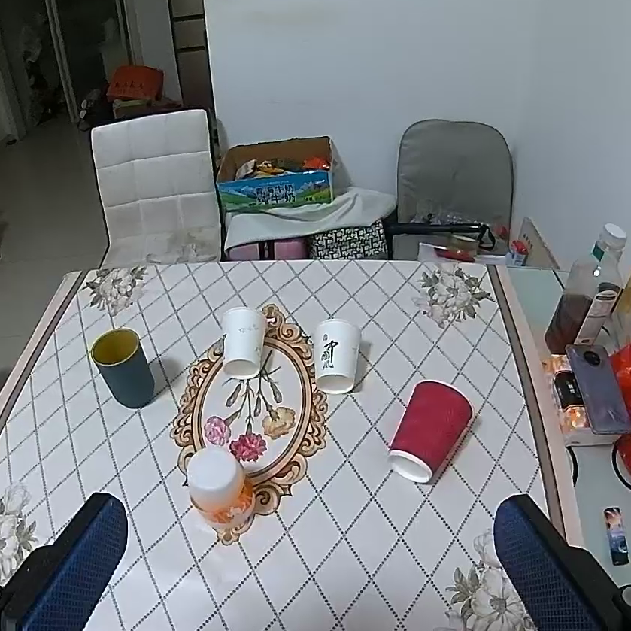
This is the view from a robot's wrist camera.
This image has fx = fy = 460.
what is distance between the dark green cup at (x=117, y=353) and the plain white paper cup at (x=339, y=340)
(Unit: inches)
12.5 in
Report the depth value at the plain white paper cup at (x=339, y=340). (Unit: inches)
25.5 in
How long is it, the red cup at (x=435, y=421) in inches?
5.0 in
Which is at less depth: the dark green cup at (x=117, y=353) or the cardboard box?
the dark green cup
